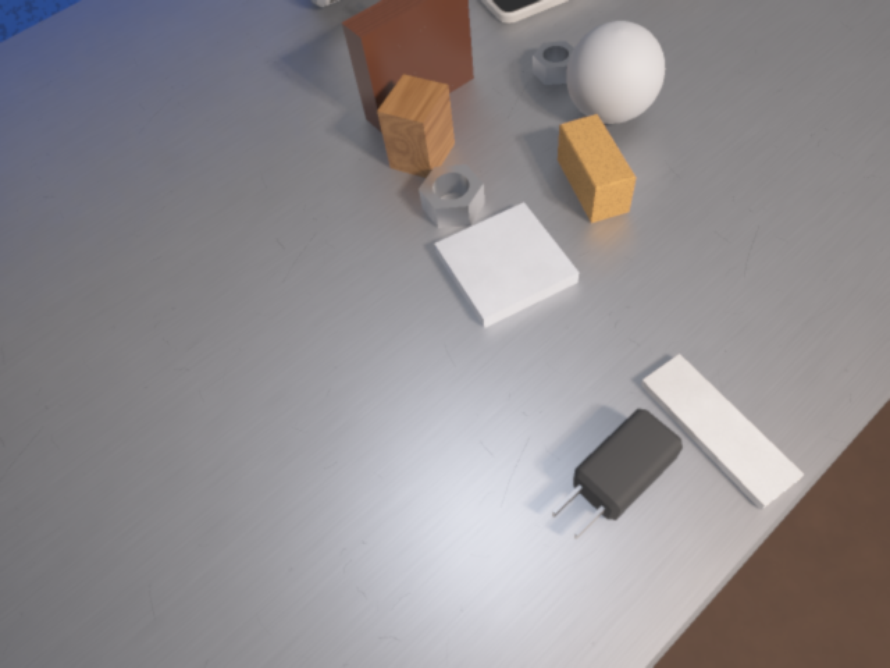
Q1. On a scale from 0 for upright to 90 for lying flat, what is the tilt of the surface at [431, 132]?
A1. 1°

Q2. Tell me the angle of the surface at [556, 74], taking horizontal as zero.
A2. 88°

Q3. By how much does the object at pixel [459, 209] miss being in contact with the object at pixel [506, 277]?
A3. 0.8 cm

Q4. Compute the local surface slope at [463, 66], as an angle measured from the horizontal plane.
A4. 90°

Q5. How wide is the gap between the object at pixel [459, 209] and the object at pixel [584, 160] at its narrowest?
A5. 5.1 cm

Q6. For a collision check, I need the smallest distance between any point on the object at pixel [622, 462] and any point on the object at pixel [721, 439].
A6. 1.2 cm

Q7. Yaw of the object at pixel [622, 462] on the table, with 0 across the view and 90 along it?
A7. 42°

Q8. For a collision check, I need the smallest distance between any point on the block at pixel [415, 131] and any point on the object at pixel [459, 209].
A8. 0.7 cm

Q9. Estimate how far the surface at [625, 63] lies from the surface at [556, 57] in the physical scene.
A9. 8.8 cm

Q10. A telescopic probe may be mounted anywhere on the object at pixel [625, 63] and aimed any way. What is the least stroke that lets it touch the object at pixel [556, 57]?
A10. 1.2 cm

